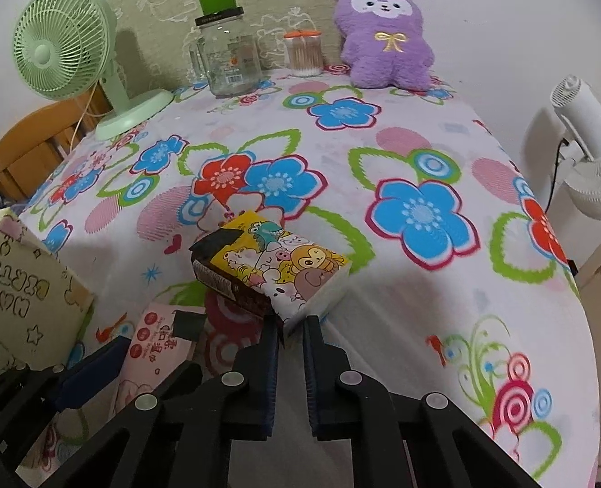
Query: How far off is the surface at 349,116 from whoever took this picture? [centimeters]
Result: Roughly 27.8 centimeters from the viewpoint.
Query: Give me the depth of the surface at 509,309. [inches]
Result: 4.9 inches from the camera.
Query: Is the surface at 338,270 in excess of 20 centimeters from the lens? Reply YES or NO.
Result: NO
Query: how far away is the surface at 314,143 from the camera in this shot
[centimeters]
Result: 24.7 centimeters or so.
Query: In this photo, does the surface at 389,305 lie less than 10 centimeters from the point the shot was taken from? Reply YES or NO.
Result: NO
